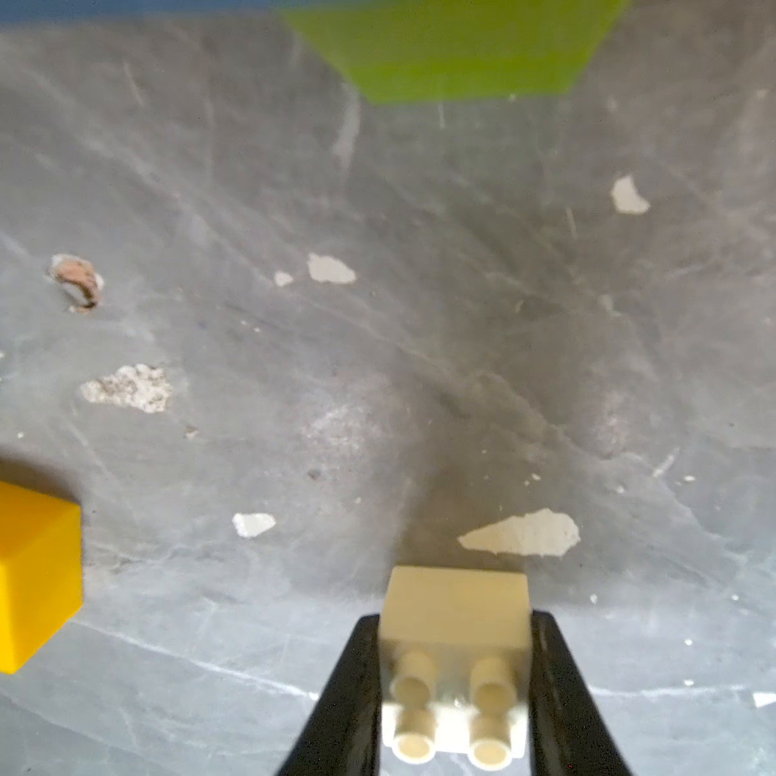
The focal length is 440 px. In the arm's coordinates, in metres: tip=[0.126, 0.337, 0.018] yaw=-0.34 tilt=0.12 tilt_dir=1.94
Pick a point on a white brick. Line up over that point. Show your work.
White brick: at (454, 601)
Going straight down, the gripper lands at: (449, 639)
Offset right in the image ≈ 0.001 m
Offset up in the image ≈ 0.009 m
Image right, in the arm's axes = (cos(yaw), sin(yaw)) = (cos(-0.34), sin(-0.34)) = (0.943, -0.333)
Image up, in the arm's axes = (-sin(yaw), cos(yaw)) = (0.333, 0.943)
Move = offset right · image right + offset up · image up = 0.001 · (0.943, -0.333) + 0.009 · (0.333, 0.943) = (0.004, 0.008) m
New position = tip + move = (0.126, 0.337) + (0.004, 0.008) = (0.130, 0.345) m
Distance to move = √(0.004² + 0.008²) = 0.009 m
Lined up to begin with (within 0.02 m)? 0.009 < 0.02, so yes
